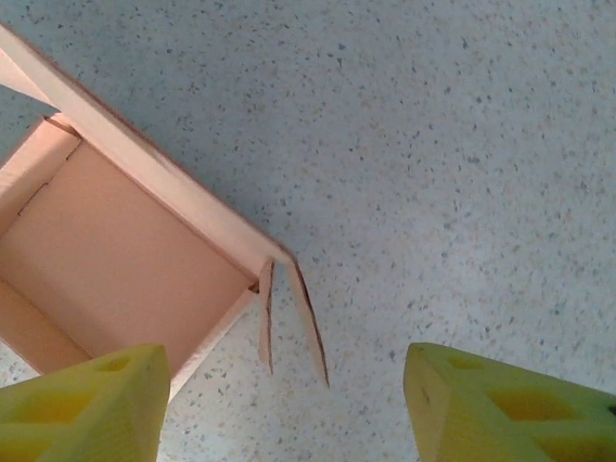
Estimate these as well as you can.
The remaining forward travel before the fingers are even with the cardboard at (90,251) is 6.0 in.
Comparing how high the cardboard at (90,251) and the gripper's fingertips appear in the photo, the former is higher.
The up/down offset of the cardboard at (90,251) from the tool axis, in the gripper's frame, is 2.7 in down.
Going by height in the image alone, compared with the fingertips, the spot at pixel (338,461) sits lower.
